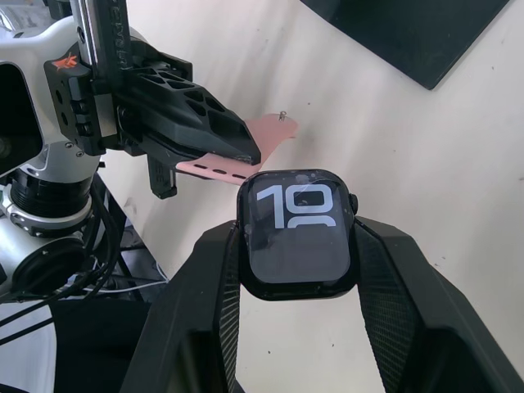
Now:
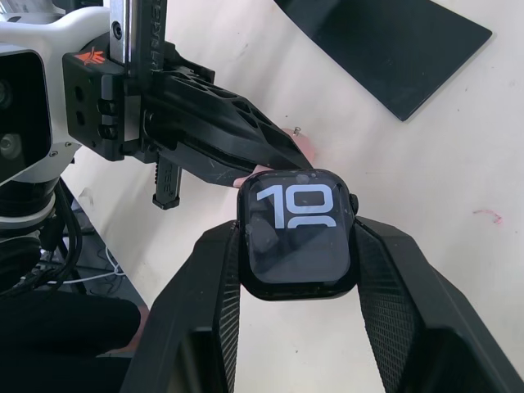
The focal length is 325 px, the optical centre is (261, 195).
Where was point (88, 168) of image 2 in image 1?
[129, 177]
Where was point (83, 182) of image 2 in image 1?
[125, 191]
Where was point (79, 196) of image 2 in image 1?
[124, 205]
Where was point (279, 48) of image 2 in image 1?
[298, 37]
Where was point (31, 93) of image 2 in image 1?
moved
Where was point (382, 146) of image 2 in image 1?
[408, 121]
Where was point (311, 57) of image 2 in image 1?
[330, 41]
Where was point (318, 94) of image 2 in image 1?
[339, 76]
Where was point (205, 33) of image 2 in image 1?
[229, 36]
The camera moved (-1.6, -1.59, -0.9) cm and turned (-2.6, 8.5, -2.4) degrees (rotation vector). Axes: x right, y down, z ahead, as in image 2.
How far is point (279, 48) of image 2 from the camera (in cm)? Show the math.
Same point in image 1: (298, 37)
Lens distortion: small
With the camera's turn undone = (298, 37) rotated by (2.6, -8.5, 2.4) degrees = (257, 20)
Parallax in y = 20 - 48 = -28 px
Pixels from centre = 20 - 195 = -175 px
Depth = (focal length * move down - pixels from centre * move ahead) / parallax = (325 * (-1.59) - (-175) * (-0.9)) / (-28) = (-516.75 - 157.5) / (-28) = -674.25 / (-28) = 24.1 cm
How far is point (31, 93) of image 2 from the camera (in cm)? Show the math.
Same point in image 1: it moved, so can't triangulate
Depth by eye: about 10.6 cm
